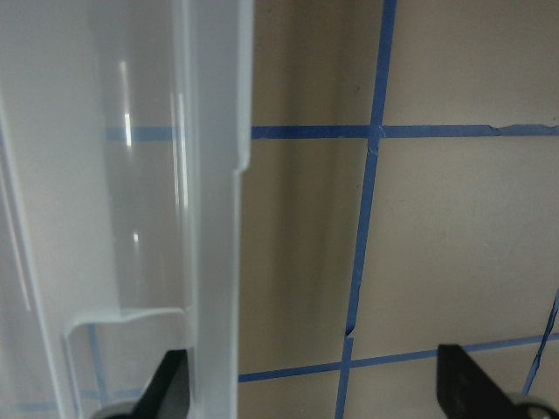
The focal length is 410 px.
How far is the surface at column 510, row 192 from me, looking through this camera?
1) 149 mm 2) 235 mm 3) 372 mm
3
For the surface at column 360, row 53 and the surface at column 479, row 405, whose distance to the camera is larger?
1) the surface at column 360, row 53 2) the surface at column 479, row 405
1
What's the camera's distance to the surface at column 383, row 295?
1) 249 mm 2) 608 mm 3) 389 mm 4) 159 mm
3
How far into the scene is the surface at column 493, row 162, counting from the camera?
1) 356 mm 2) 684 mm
1
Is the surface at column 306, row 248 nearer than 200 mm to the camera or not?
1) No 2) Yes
1
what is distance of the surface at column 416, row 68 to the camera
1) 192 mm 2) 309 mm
2
